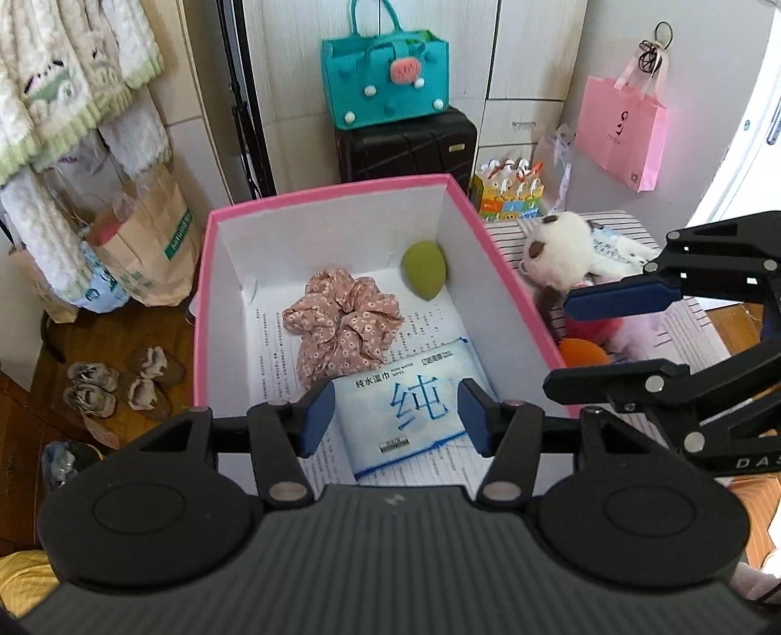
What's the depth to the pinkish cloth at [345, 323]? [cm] approximately 28.5 cm
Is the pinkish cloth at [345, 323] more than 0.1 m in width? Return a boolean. false
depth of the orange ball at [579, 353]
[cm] approximately 28.5 cm
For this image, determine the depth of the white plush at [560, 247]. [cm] approximately 32.5 cm
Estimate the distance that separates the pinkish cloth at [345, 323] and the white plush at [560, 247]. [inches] approximately 8.4 in
